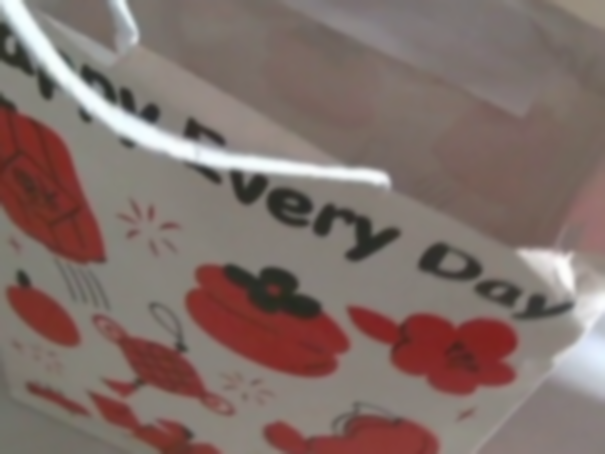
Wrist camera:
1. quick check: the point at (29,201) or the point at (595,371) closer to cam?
point at (29,201)
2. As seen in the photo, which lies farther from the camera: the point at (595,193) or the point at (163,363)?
point at (163,363)
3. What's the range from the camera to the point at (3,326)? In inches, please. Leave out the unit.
12.8
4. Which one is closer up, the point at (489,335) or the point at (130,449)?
point at (489,335)
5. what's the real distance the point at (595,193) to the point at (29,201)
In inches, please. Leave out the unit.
7.5
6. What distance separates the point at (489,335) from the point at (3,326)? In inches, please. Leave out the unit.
8.9
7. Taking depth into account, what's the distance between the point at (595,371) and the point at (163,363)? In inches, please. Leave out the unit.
12.7
